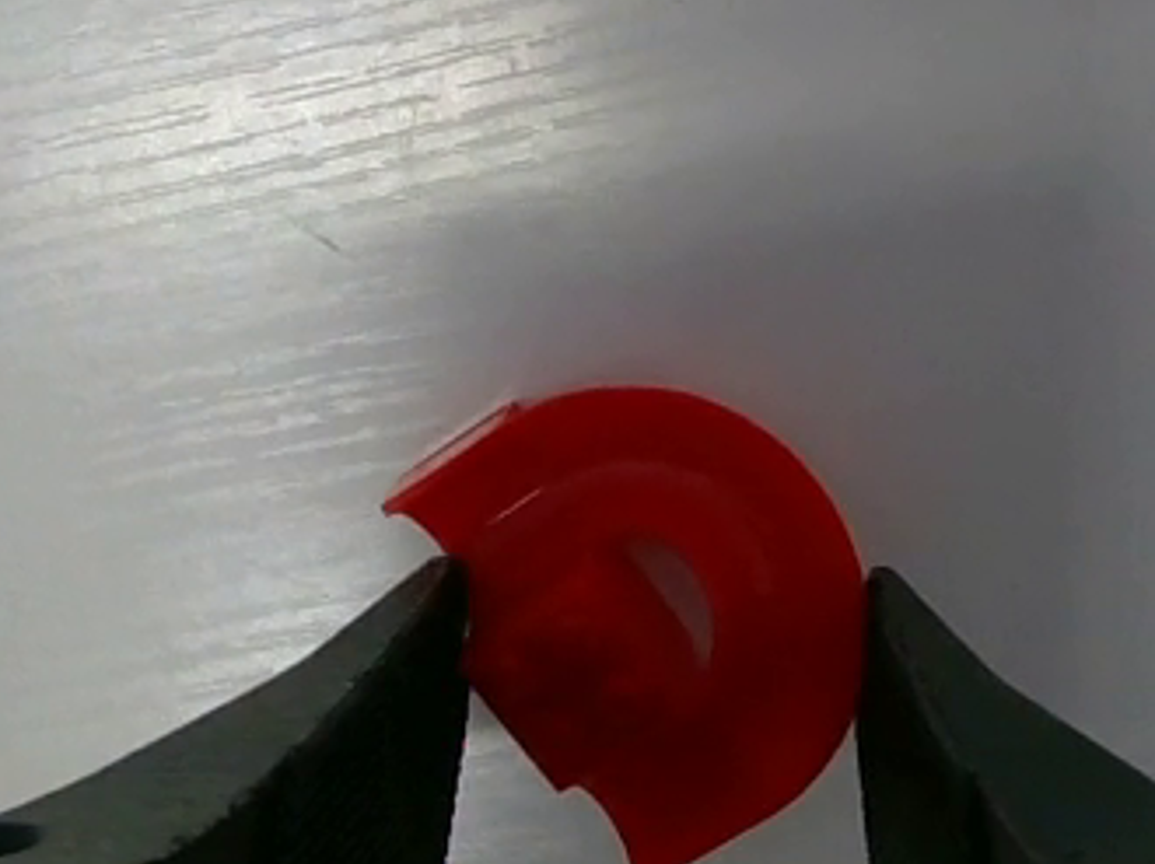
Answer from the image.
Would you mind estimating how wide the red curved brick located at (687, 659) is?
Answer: About 0.04 m.
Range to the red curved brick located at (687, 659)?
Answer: About 0.14 m.
